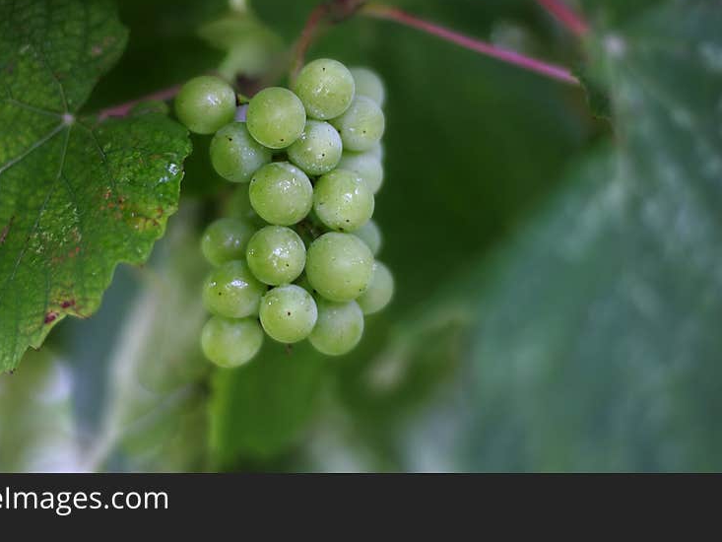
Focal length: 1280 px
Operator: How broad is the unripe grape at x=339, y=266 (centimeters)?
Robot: 1.4 cm.
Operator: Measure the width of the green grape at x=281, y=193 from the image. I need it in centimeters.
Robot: 1.3 cm.
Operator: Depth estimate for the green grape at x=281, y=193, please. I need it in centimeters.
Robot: 25.5 cm.
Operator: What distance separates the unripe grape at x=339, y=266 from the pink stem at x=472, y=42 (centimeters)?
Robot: 7.3 cm.
